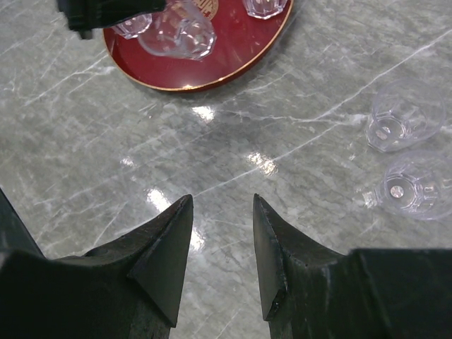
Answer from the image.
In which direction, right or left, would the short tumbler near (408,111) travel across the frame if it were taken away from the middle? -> Right.
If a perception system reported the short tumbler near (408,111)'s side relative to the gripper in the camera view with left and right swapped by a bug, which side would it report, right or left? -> Left.
